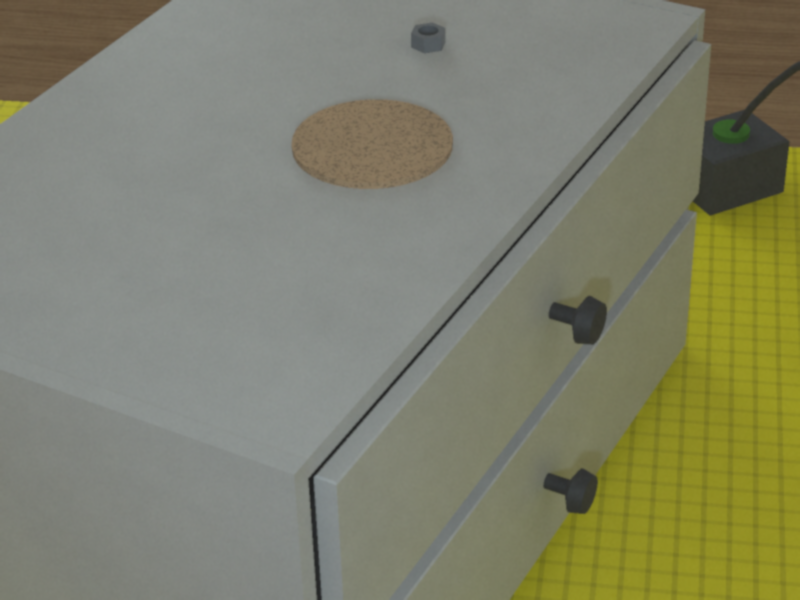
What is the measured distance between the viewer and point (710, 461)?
3.973ft

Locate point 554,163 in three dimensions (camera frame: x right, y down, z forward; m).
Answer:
(0.086, -0.076, 1.018)

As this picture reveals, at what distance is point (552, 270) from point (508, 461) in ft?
0.366

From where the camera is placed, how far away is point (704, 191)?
4.726 ft

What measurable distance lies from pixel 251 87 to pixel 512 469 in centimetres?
27.6

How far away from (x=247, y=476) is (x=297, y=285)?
0.134 meters

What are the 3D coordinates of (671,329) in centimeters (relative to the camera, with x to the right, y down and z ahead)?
(18.5, 2.0, 125.1)

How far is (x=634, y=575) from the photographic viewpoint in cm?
112.7

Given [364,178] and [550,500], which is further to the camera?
[550,500]

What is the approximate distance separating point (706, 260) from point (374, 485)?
0.598m

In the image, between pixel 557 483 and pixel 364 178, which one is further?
pixel 557 483

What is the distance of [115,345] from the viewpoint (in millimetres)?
892

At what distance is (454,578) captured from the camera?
99.9 cm

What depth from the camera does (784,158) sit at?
144.9 cm

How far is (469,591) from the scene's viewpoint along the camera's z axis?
1.027 meters

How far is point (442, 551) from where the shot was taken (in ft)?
3.187

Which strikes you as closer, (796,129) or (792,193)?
(792,193)
